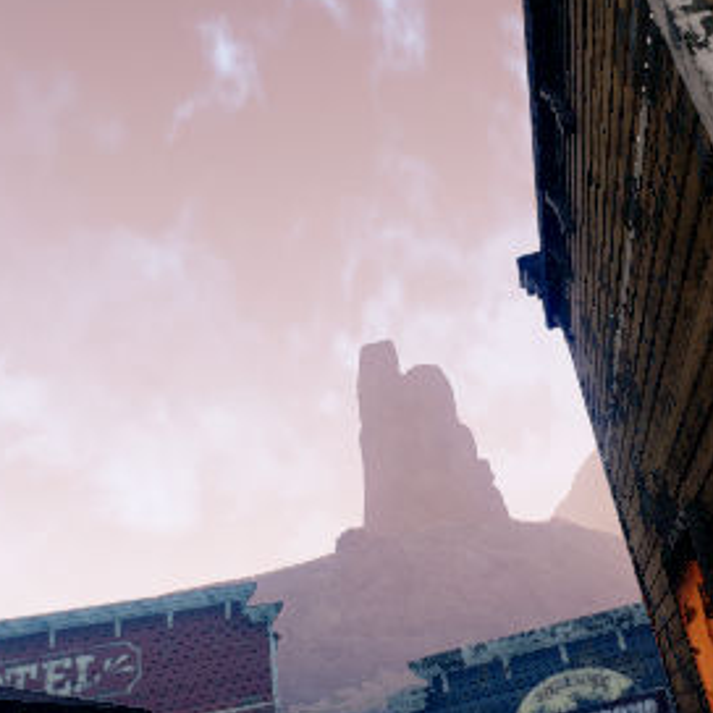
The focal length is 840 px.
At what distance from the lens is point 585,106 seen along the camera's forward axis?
20.4 feet

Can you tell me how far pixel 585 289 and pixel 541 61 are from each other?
264 centimetres

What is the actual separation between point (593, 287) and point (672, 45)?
456cm

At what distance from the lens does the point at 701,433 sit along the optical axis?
17.0 feet

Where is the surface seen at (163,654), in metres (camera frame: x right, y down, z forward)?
(-6.16, 9.70, 29.89)

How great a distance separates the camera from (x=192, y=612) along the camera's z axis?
30.5 metres

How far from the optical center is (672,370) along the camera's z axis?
5.58 meters

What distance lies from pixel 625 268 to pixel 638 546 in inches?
177

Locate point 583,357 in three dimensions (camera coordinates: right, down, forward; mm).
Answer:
(2888, -21, 10303)

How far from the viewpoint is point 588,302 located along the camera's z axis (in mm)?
8733

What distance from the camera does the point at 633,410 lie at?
7.57 meters

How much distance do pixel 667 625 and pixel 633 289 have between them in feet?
14.8

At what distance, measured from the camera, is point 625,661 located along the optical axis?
2361cm

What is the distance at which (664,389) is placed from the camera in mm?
5991

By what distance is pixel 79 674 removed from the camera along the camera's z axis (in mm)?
29372

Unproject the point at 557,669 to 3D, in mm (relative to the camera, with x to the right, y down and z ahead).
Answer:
(5855, 8776, 24283)

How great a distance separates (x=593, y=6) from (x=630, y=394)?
3.65m

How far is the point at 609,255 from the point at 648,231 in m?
1.54
